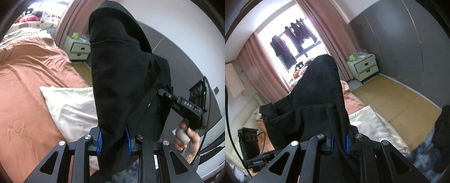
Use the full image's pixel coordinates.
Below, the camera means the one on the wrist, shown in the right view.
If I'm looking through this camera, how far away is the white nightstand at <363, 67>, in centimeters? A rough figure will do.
135 cm
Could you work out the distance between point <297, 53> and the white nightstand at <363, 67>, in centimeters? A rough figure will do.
181 cm
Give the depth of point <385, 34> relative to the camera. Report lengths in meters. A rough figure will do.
0.78 m
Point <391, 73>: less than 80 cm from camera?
no
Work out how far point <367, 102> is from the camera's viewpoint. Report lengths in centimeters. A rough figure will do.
114 cm
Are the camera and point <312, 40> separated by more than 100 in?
no
